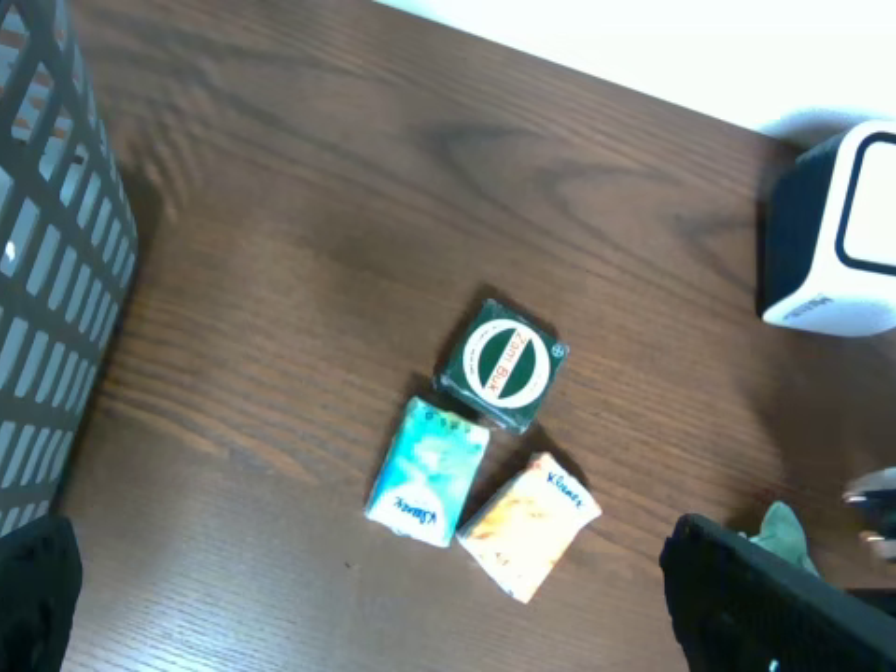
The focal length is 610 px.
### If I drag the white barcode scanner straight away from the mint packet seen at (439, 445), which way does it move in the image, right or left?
right

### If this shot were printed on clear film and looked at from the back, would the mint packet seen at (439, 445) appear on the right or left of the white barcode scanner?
right

